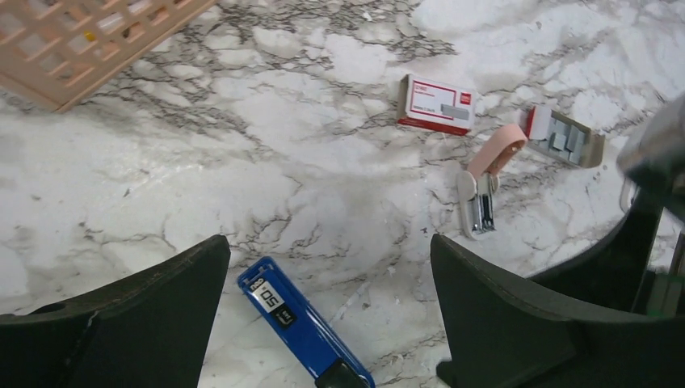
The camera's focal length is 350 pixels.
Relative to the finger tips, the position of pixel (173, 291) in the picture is lower.
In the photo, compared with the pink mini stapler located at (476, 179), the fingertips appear lower.
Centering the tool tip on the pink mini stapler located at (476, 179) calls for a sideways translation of 12.2 cm to the right.
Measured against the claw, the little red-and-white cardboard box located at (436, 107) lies right.
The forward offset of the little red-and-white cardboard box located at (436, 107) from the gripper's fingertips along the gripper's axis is 17.3 cm.
